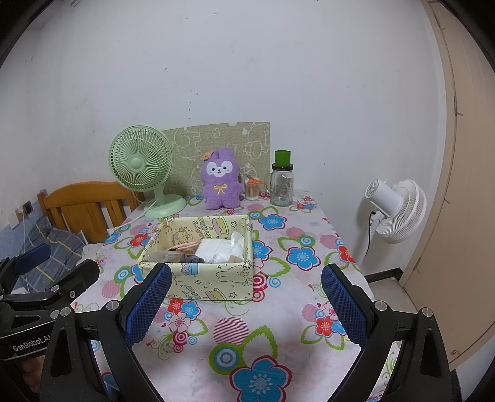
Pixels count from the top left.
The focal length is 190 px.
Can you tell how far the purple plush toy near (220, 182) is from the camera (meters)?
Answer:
0.626 m.
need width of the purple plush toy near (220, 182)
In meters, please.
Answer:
0.121 m.
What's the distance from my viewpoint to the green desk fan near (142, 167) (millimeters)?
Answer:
489 mm.
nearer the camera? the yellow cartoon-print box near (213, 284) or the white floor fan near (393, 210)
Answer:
The yellow cartoon-print box.
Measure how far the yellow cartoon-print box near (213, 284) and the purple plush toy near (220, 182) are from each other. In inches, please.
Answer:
15.7 in.
